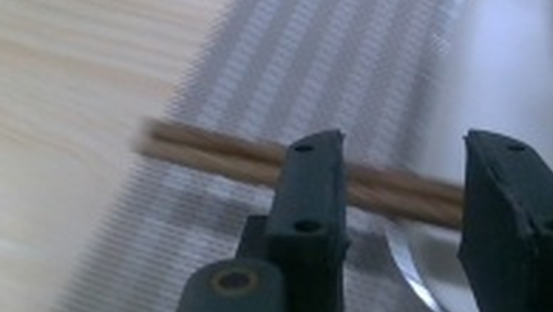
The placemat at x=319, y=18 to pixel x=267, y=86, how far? About 32 mm apart.
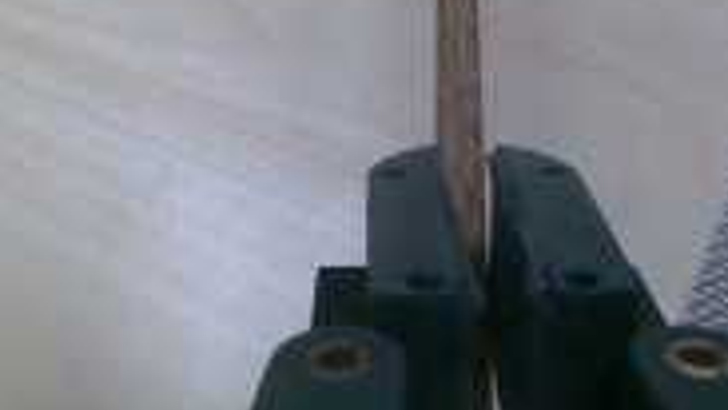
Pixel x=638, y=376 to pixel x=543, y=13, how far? About 105 mm apart.
